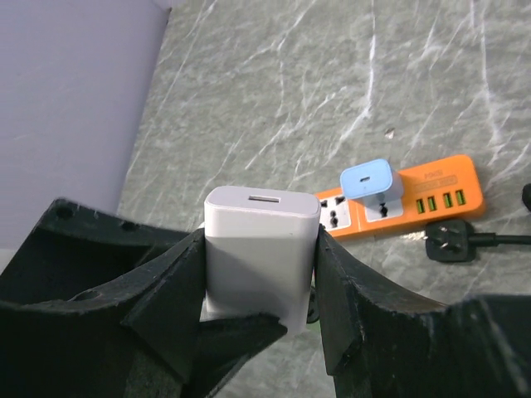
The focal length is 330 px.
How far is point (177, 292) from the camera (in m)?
0.105
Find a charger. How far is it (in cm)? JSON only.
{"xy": [260, 231], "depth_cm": 12.5}
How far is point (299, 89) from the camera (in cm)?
42.7
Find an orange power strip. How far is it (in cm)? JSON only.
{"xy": [441, 188], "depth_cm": 27.3}
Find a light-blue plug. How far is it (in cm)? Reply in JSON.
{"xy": [371, 182], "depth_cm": 26.6}
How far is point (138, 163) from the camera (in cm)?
62.3
